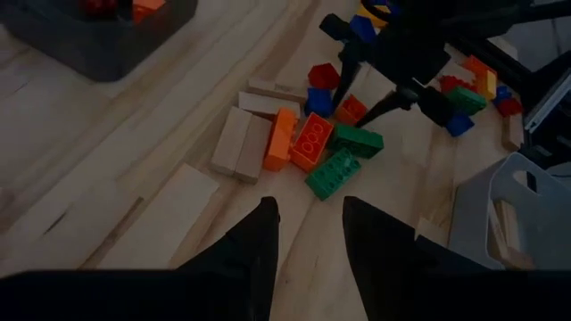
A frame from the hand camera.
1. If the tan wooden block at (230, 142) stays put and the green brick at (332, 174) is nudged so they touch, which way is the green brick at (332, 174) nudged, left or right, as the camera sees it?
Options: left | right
left
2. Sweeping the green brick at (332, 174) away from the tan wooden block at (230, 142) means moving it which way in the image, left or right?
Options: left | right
right
